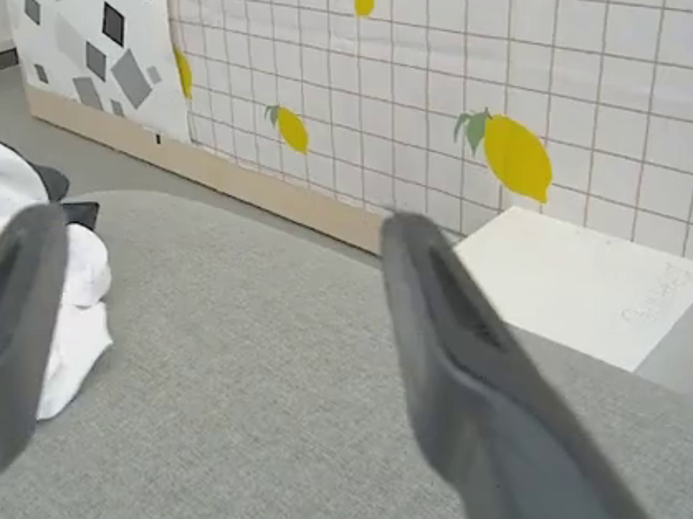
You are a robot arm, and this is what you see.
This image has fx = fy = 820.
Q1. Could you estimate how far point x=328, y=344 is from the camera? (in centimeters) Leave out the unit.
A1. 39.4

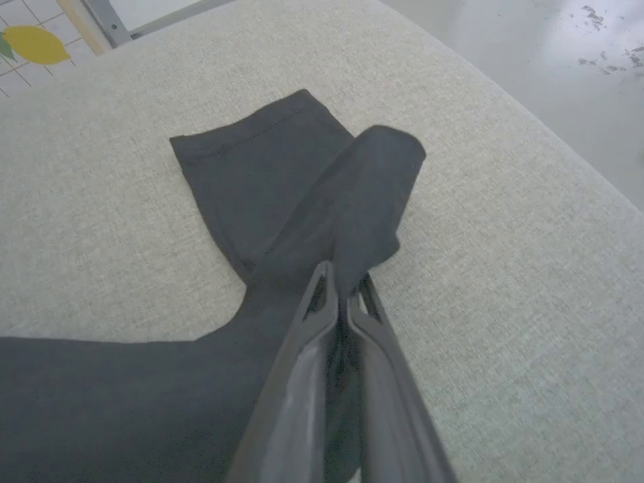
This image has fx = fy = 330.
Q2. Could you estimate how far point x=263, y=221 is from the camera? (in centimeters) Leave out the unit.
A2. 20.8

